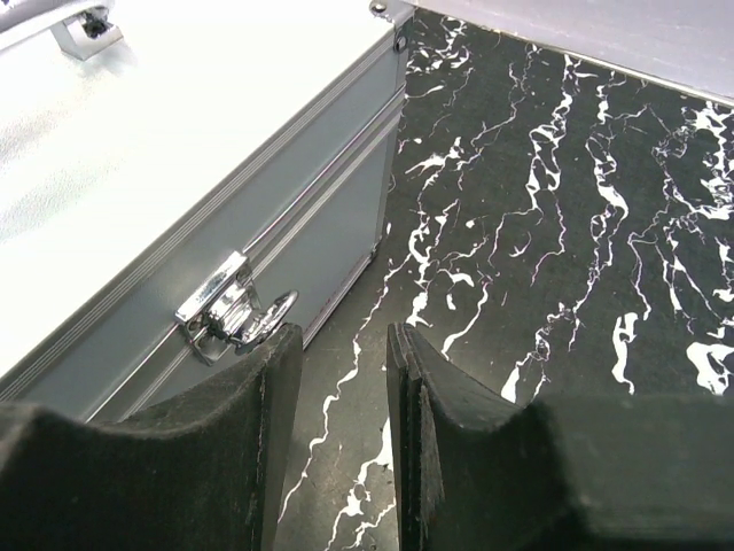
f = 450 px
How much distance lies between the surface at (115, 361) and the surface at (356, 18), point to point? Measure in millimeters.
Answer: 140 millimeters
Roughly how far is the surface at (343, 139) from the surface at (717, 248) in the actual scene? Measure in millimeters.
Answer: 309 millimeters
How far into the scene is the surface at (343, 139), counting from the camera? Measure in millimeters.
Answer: 174 millimeters
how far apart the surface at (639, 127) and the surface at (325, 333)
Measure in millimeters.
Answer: 337 millimeters
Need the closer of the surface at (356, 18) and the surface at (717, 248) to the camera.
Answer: the surface at (356, 18)
